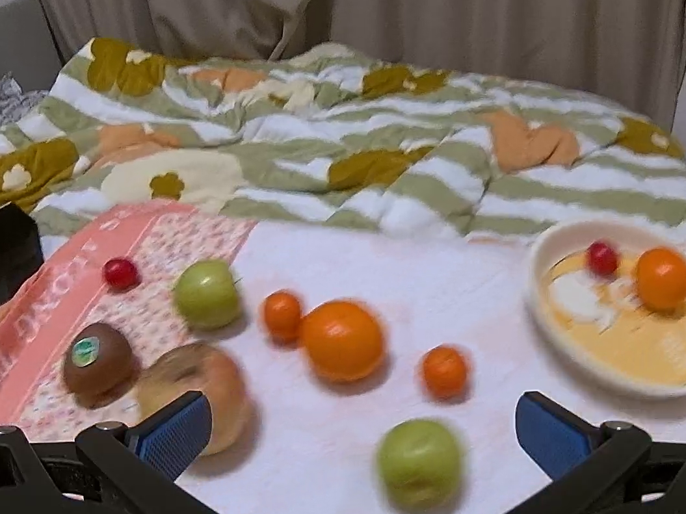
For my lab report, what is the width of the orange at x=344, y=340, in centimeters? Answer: 5.3 centimeters.
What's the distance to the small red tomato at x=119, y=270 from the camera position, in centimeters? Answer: 40.2 centimeters.
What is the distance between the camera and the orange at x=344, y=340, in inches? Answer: 12.4 inches.
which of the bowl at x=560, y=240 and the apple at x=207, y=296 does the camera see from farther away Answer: The bowl.
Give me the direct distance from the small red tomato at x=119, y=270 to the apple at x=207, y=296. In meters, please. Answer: 0.117 meters.
